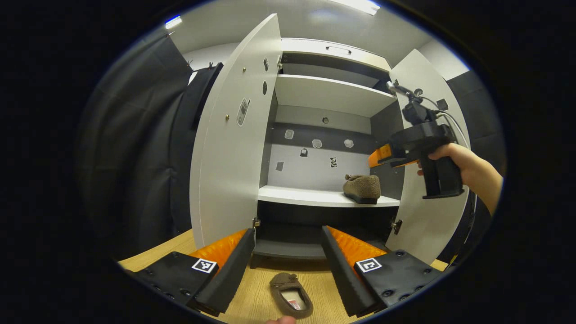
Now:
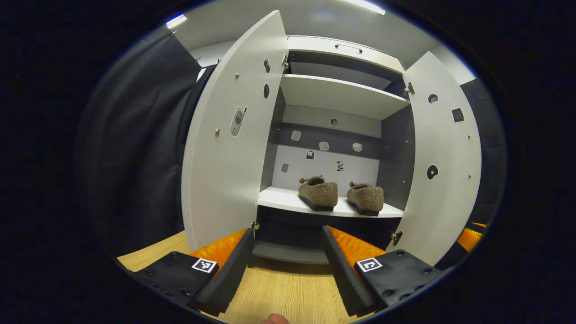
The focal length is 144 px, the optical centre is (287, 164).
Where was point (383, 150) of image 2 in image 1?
[374, 145]
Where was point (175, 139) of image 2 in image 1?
[171, 141]
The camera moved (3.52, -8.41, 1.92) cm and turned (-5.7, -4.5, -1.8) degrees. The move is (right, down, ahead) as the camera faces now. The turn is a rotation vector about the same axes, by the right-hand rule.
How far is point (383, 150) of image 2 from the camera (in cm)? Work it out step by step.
Match in image 1: (374, 145)
Lens distortion: too large to triangulate
Depth: about 57.8 cm
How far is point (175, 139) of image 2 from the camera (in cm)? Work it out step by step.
Match in image 1: (171, 141)
Lens distortion: too large to triangulate
Depth: about 74.3 cm
